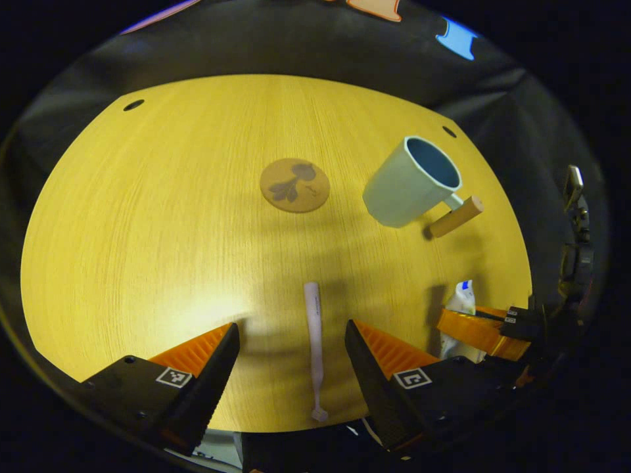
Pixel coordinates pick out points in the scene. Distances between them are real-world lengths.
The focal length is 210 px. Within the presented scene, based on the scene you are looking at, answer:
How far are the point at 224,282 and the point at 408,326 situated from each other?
0.681 feet

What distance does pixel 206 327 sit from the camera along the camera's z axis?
0.16 metres

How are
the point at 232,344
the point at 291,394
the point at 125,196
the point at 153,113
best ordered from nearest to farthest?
the point at 232,344 → the point at 291,394 → the point at 125,196 → the point at 153,113

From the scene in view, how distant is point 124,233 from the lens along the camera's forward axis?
163 millimetres

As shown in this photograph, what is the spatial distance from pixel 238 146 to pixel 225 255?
0.555 feet

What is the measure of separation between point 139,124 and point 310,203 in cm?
35.0

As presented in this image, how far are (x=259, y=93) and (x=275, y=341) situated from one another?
457 millimetres

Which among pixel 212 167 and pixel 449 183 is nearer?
pixel 449 183

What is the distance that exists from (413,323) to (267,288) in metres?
0.17

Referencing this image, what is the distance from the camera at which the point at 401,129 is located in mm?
380

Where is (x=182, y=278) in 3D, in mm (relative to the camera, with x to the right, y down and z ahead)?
(-126, 45, 168)

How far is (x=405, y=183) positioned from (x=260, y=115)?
0.844 ft

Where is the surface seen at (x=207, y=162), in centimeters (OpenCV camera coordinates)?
(-13.2, -10.7, 22.4)

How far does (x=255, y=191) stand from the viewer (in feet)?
0.74

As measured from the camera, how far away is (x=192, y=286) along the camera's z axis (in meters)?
0.17

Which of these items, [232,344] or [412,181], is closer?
[232,344]

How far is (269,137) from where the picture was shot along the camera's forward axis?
0.27 m

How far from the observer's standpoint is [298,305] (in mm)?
189

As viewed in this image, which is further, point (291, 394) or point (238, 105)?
point (238, 105)

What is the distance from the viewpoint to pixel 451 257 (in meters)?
0.27

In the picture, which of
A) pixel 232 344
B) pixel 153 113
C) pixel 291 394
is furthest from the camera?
pixel 153 113

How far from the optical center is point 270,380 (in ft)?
0.50

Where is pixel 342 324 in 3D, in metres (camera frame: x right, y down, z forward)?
(0.028, 0.098, 0.190)
